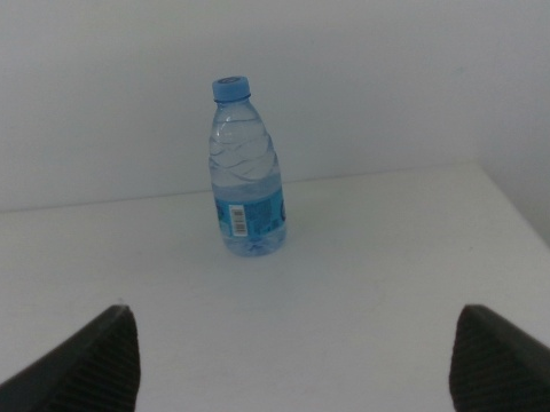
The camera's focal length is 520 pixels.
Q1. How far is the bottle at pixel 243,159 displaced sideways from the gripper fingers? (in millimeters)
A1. 29 left

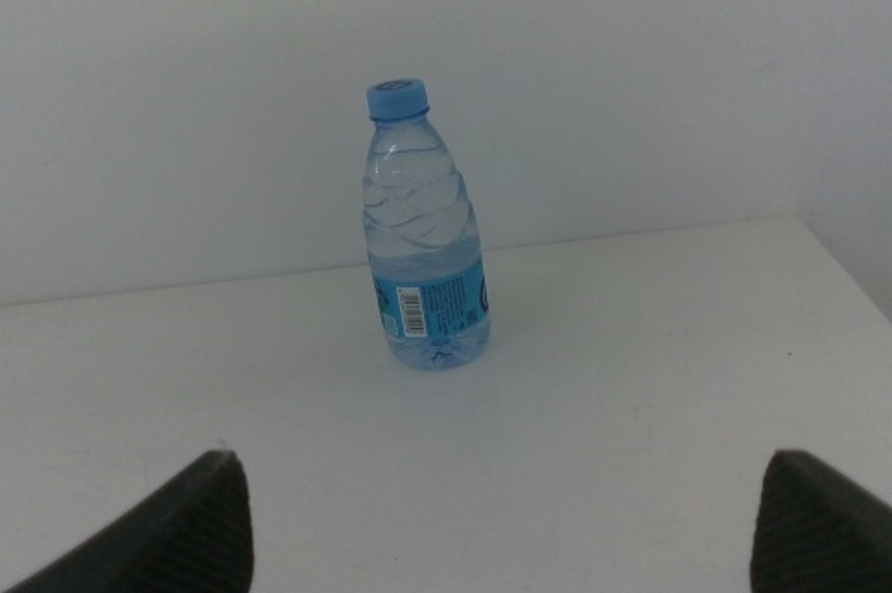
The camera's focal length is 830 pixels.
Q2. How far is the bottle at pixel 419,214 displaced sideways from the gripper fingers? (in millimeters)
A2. 29 left

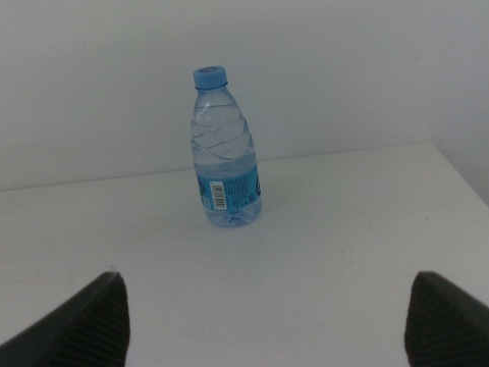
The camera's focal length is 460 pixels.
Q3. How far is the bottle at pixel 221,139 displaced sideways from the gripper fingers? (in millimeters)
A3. 29 left

